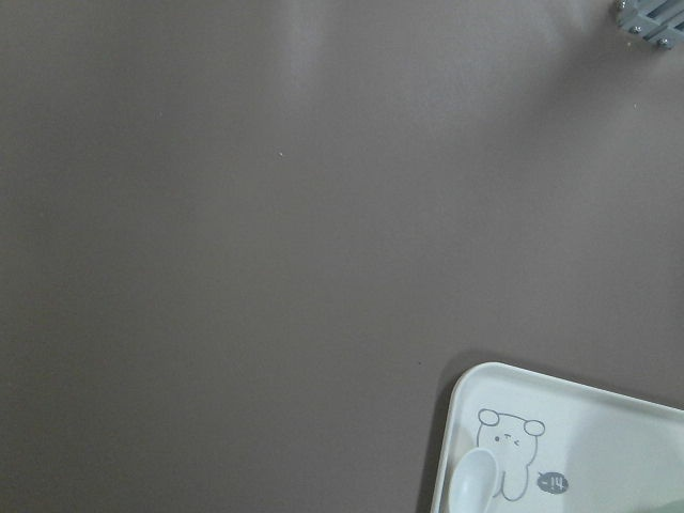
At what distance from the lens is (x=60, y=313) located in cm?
31.3

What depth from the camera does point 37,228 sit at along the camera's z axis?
0.316 m

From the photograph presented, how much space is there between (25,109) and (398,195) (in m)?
0.263

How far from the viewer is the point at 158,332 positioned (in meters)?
0.327

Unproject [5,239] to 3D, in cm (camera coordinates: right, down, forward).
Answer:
(-21.1, -1.2, 31.0)

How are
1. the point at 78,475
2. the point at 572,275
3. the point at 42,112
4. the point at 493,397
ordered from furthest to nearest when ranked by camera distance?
the point at 572,275 → the point at 493,397 → the point at 42,112 → the point at 78,475

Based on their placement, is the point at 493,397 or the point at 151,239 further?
the point at 493,397

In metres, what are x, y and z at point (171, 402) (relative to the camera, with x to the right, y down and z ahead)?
(-0.111, 0.093, 0.324)

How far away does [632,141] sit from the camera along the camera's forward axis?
458mm

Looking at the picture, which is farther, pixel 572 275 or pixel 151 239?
pixel 572 275

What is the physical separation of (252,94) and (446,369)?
9.90 inches

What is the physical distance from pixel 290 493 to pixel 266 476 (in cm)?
2.0

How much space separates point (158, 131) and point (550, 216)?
319 millimetres

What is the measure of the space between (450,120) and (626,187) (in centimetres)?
18.0

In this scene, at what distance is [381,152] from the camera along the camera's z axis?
388mm

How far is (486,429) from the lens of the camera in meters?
0.380

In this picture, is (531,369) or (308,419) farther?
(531,369)

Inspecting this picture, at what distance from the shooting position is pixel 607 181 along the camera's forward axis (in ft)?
1.457

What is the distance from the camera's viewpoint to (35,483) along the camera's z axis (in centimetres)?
29.8

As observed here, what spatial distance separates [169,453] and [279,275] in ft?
0.447

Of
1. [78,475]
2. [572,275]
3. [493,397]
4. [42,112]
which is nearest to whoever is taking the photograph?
[78,475]

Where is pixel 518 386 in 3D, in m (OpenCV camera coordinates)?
(0.139, 0.100, 0.393)

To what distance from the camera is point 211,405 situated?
33.0 cm
